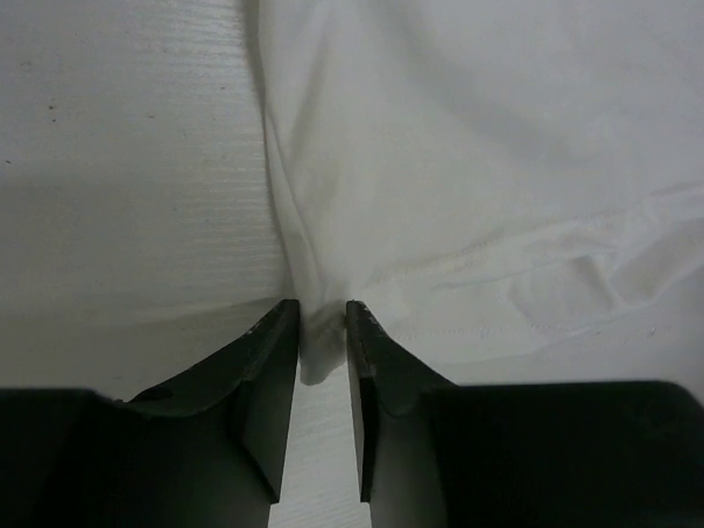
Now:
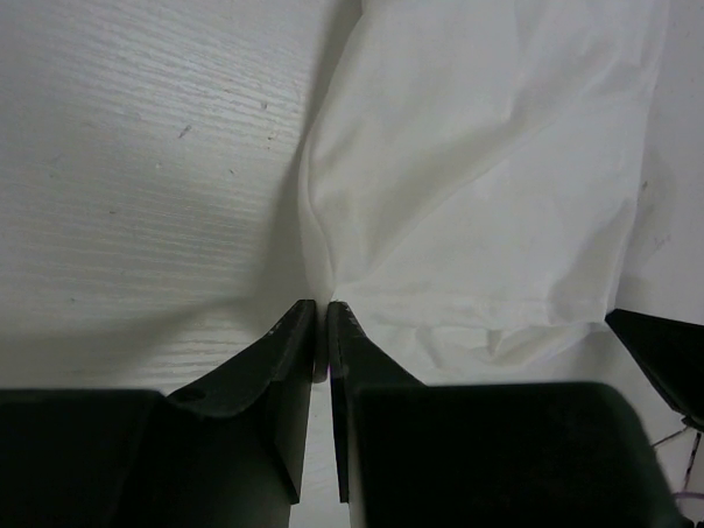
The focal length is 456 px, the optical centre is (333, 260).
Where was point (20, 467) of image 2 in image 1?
on the gripper
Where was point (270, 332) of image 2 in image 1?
on the gripper
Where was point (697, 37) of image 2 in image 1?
out of view
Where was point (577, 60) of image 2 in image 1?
out of view
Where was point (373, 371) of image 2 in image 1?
on the gripper
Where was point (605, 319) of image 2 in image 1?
out of view
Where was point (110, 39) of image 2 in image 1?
out of view
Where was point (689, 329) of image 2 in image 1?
out of view
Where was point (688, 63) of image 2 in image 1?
out of view
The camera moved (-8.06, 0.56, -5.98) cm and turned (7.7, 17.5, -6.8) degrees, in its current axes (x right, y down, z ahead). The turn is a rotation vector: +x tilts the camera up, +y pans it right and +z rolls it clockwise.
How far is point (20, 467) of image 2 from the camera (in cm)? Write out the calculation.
Match in image 1: it moves with the camera, so can't triangulate
Depth by eye ≈ 3.1 cm
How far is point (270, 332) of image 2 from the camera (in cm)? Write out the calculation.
Match in image 1: it moves with the camera, so can't triangulate
Depth by eye ≈ 11.4 cm
